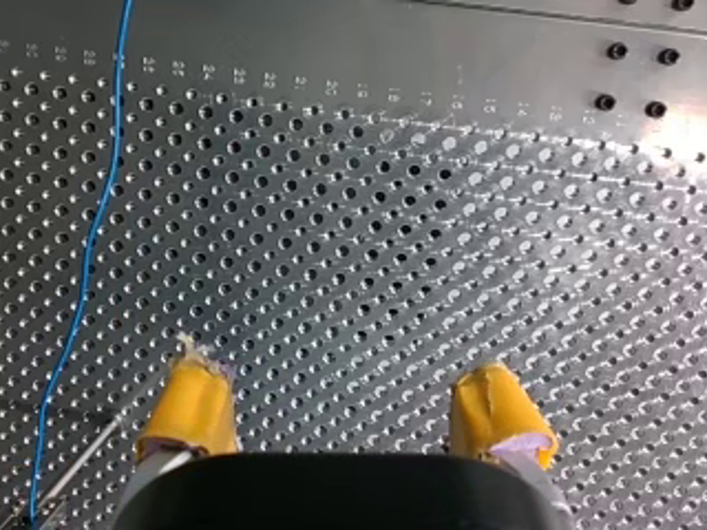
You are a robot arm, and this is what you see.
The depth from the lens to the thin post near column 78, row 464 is 44.1 cm.
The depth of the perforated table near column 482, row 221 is 43.7 cm.
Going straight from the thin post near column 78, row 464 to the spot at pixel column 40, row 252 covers 15.1 cm.
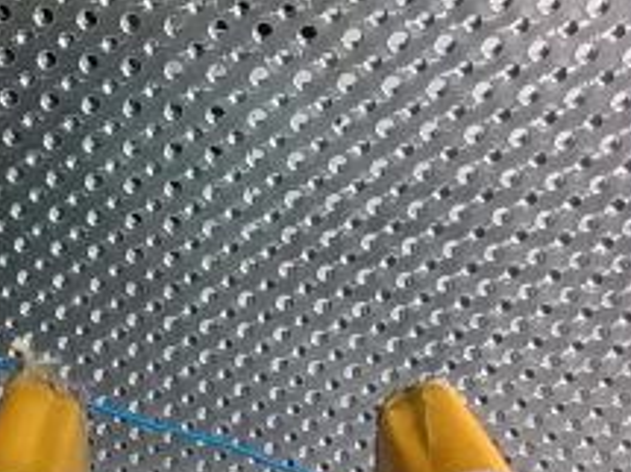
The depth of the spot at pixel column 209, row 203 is 42.9 cm.
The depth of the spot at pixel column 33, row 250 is 44.4 cm.
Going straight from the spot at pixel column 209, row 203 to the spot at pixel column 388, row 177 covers 8.7 cm.
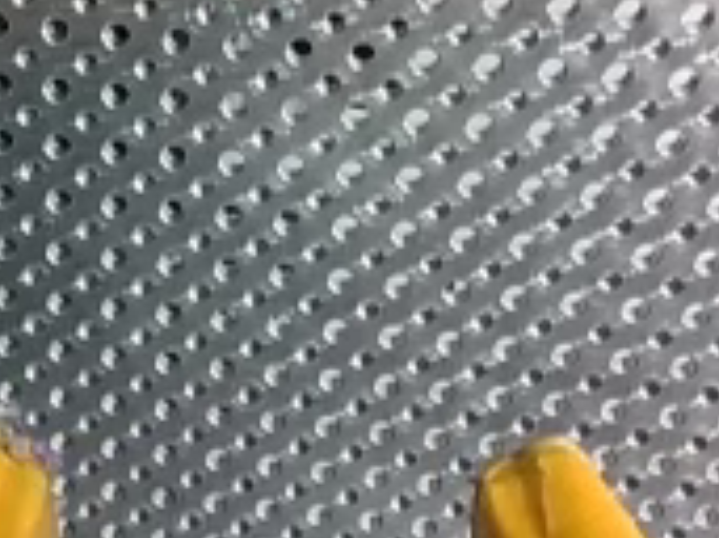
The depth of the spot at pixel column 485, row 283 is 43.0 cm.
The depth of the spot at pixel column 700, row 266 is 42.5 cm.
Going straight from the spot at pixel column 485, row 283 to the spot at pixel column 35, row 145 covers 15.8 cm.
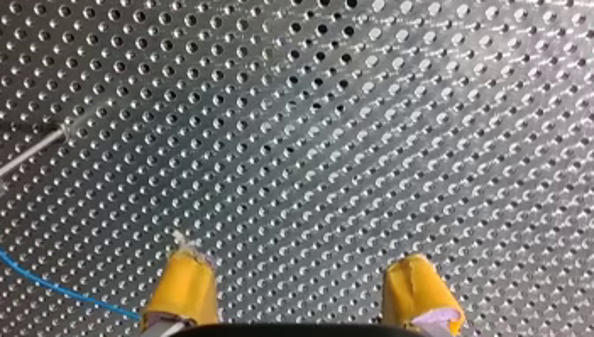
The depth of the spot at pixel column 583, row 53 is 37.0 cm.
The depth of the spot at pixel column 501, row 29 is 37.4 cm.
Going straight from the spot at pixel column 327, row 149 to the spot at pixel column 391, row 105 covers 6.2 cm.
